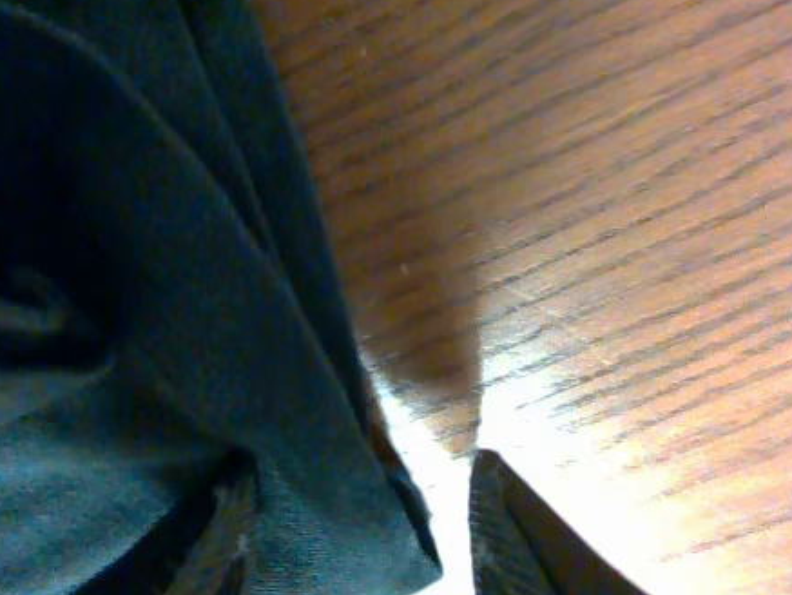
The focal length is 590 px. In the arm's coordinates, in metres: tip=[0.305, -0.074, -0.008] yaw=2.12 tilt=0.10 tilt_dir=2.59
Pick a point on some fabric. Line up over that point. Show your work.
Fabric: pixel (69, 340)
Going straight down, the gripper lands at: (359, 498)
Gap right in the picture ≈ -0.038 m
Gap up in the picture ≈ 0.032 m
Picture right, in the arm's axes = (cos(yaw), sin(yaw)) = (cos(2.12), sin(2.12)) = (-0.522, 0.853)
Picture up, in the arm's axes = (-sin(yaw), cos(yaw)) = (-0.853, -0.522)
Move = gap right * picture right + gap up * picture up = -0.038 * (-0.522, 0.853) + 0.032 * (-0.853, -0.522) = (-0.007, -0.049) m
New position = tip + move = (0.305, -0.074) + (-0.007, -0.049) = (0.298, -0.123) m
Distance to move = sqrt((-0.007)^2 + (-0.049)^2) = 0.049 m
Lined up before the move (within 0.02 m)? 0.049 >= 0.02, so no
